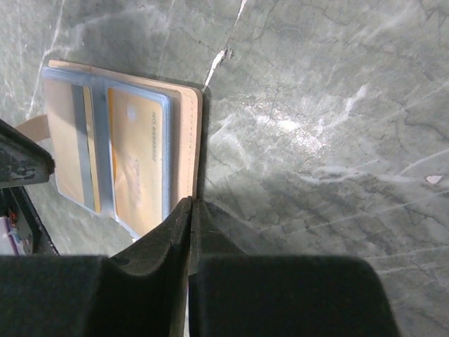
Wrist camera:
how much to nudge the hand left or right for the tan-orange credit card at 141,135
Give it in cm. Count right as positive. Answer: -2.6
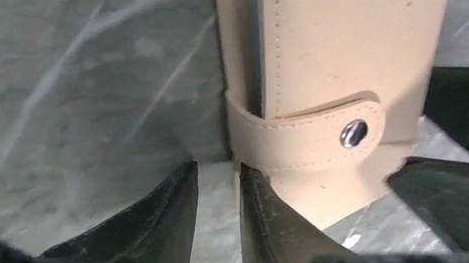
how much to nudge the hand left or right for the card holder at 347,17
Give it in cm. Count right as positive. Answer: 3.6
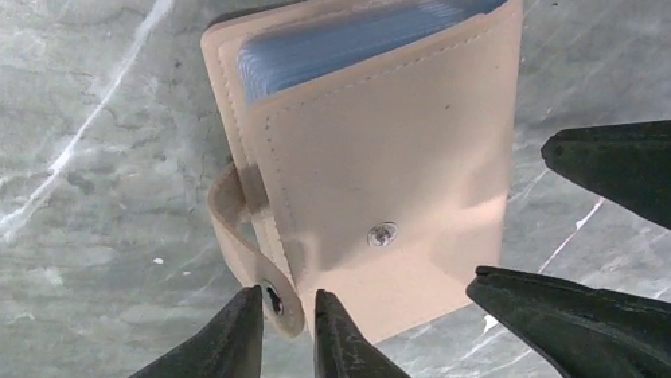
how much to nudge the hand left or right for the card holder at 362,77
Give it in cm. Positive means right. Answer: 1.7
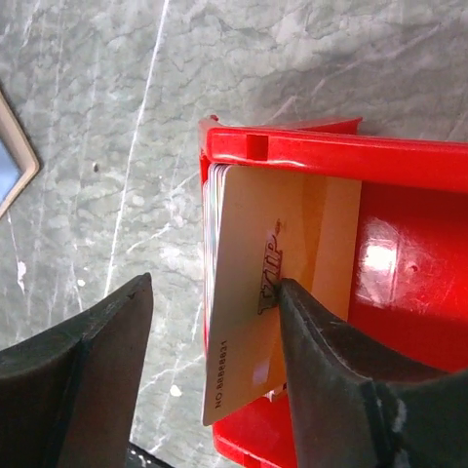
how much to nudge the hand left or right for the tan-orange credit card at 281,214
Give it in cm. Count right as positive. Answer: 2.2
